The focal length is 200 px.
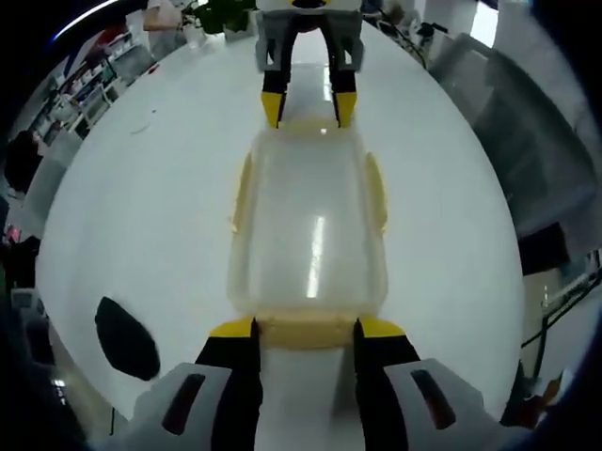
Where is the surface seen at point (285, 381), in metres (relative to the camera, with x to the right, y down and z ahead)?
(-0.014, 0.112, 0.111)

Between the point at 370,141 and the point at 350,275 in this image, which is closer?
the point at 350,275

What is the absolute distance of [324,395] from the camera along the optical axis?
0.345 feet

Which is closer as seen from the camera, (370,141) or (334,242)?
(334,242)

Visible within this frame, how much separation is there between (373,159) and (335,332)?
158 millimetres

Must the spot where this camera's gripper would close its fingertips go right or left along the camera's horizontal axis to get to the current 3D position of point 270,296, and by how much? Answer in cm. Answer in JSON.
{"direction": "left", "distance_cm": 2.2}

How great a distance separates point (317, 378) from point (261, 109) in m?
0.29

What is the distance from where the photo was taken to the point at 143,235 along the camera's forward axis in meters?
0.16

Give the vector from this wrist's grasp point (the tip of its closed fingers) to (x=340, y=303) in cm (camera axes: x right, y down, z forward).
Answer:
(2.7, 0.3, 0.7)

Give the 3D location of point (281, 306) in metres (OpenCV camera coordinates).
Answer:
(-0.016, 0.055, 0.129)

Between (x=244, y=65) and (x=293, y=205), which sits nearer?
(x=293, y=205)

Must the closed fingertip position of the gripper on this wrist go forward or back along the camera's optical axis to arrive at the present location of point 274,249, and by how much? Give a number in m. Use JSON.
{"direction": "forward", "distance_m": 0.024}

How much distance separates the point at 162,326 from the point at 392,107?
0.37m

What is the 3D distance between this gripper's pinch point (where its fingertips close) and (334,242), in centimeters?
5.1

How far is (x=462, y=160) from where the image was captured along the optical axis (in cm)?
18.5

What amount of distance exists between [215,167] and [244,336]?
0.544 feet

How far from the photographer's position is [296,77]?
0.26m

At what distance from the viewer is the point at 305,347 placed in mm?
112

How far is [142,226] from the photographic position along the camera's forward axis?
16.3 cm

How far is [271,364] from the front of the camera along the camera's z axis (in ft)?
0.38

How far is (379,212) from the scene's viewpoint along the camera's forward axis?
0.519 ft

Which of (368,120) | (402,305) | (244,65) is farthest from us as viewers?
(244,65)

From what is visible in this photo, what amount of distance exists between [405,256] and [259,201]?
0.422 ft

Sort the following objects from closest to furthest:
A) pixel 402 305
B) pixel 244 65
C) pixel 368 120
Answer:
1. pixel 402 305
2. pixel 368 120
3. pixel 244 65

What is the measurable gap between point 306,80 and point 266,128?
137 millimetres

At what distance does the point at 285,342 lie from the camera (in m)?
0.11

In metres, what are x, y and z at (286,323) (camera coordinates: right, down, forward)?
(-0.012, 0.059, 0.111)
